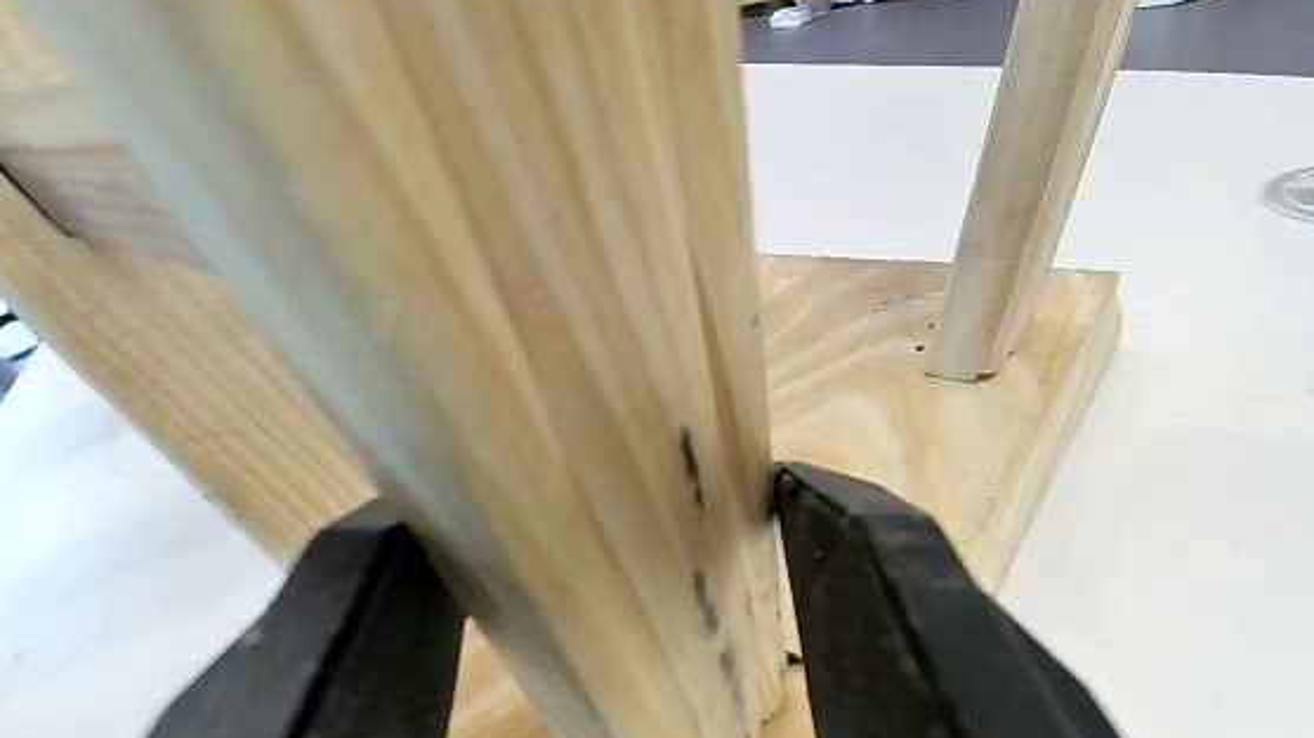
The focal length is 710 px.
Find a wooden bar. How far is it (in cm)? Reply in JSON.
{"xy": [1015, 180], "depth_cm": 16.3}
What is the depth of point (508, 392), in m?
0.062
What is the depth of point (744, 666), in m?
0.107
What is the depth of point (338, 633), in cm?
6.2
